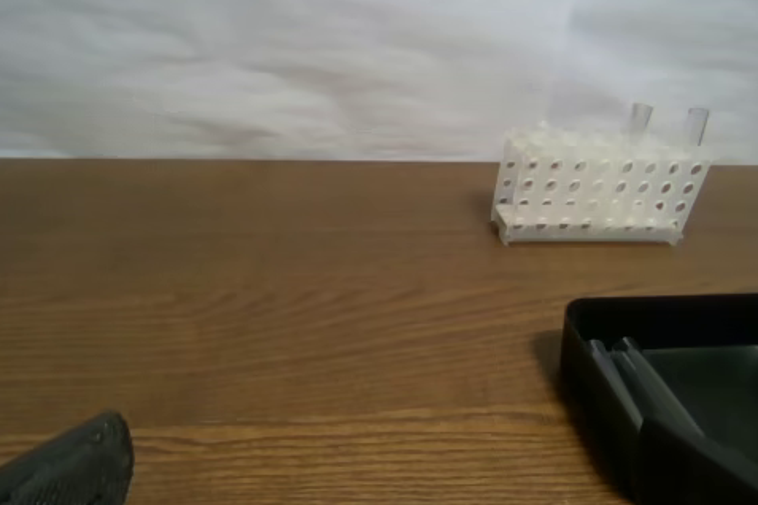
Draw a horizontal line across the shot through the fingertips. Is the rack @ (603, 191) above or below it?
Above
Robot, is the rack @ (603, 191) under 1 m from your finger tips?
Yep
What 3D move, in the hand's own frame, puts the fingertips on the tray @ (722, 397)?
0.215 m to the right / 0.154 m down / 0.189 m forward
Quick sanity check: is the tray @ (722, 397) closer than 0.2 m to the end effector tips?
Nope
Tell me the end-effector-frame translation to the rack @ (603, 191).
0.191 m to the right / 0.079 m down / 0.376 m forward
